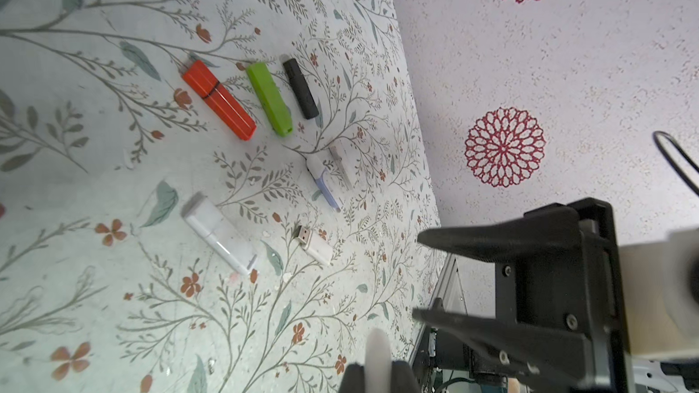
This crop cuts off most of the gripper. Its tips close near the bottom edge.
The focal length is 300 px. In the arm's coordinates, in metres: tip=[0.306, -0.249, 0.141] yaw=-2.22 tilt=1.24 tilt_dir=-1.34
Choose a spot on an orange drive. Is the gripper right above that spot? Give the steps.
Orange drive: pixel (219, 99)
Where the gripper would land: (156, 357)
Error right in the image: about -0.001 m
Error up in the image: about 0.149 m
Image right, in the arm's axes = (cos(yaw), sin(yaw)) = (cos(-2.22), sin(-2.22)) = (-0.605, -0.797)
Image up, in the arm's axes = (-sin(yaw), cos(yaw)) = (0.797, -0.605)
Move = error right * image right + error up * image up = -0.001 * (-0.605, -0.797) + 0.149 * (0.797, -0.605) = (0.119, -0.089) m
New position = tip + move = (0.306, -0.249) + (0.119, -0.089) = (0.425, -0.338) m
Length of the move = sqrt(0.119^2 + (-0.089)^2) = 0.149 m
Lined up (within 0.02 m)? 0.149 >= 0.02, so no
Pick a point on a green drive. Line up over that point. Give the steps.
Green drive: pixel (271, 99)
Where the gripper would land: (156, 357)
Error right in the image: about 0.038 m
Error up in the image: about 0.176 m
Image right, in the arm's axes = (cos(yaw), sin(yaw)) = (cos(-2.22), sin(-2.22)) = (-0.605, -0.797)
Image up, in the arm's axes = (-sin(yaw), cos(yaw)) = (0.797, -0.605)
Move = error right * image right + error up * image up = 0.038 * (-0.605, -0.797) + 0.176 * (0.797, -0.605) = (0.117, -0.137) m
New position = tip + move = (0.306, -0.249) + (0.117, -0.137) = (0.423, -0.386) m
Length of the move = sqrt(0.117^2 + (-0.137)^2) = 0.180 m
Lined up already (within 0.02 m)? 0.180 >= 0.02, so no
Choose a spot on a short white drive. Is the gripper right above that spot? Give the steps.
Short white drive: pixel (313, 246)
Where the gripper would land: (156, 357)
Error right in the image: about 0.109 m
Error up in the image: about 0.078 m
Image right, in the arm's axes = (cos(yaw), sin(yaw)) = (cos(-2.22), sin(-2.22)) = (-0.605, -0.797)
Image up, in the arm's axes = (-sin(yaw), cos(yaw)) = (0.797, -0.605)
Move = error right * image right + error up * image up = 0.109 * (-0.605, -0.797) + 0.078 * (0.797, -0.605) = (-0.004, -0.134) m
New position = tip + move = (0.306, -0.249) + (-0.004, -0.134) = (0.302, -0.383) m
Length of the move = sqrt((-0.004)^2 + (-0.134)^2) = 0.134 m
Lined up (within 0.02 m)? 0.134 >= 0.02, so no
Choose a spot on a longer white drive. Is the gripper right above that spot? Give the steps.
Longer white drive: pixel (217, 231)
Where the gripper would land: (156, 357)
Error right in the image: about 0.015 m
Error up in the image: about 0.066 m
Image right, in the arm's axes = (cos(yaw), sin(yaw)) = (cos(-2.22), sin(-2.22)) = (-0.605, -0.797)
Image up, in the arm's axes = (-sin(yaw), cos(yaw)) = (0.797, -0.605)
Move = error right * image right + error up * image up = 0.015 * (-0.605, -0.797) + 0.066 * (0.797, -0.605) = (0.044, -0.052) m
New position = tip + move = (0.306, -0.249) + (0.044, -0.052) = (0.350, -0.301) m
Length of the move = sqrt(0.044^2 + (-0.052)^2) = 0.068 m
Lined up (within 0.02 m)? 0.068 >= 0.02, so no
